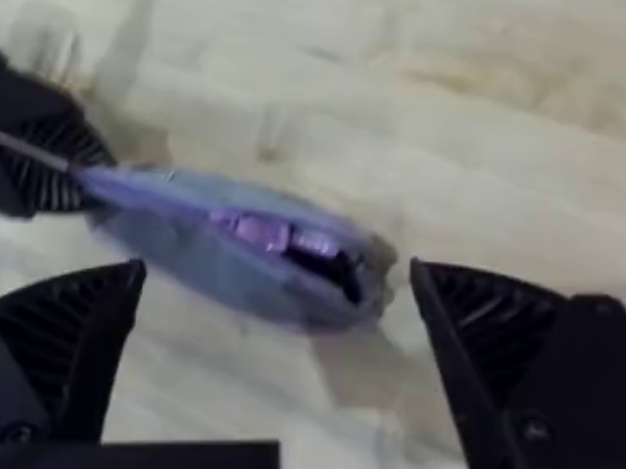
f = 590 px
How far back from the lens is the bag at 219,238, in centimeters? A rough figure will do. 34 cm
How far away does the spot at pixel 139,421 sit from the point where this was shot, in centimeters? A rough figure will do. 44 cm
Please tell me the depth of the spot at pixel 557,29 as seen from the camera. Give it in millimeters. 398 mm
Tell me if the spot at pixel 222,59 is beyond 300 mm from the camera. Yes
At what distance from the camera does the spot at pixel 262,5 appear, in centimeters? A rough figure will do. 45 cm
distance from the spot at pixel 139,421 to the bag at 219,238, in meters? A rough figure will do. 0.18 m
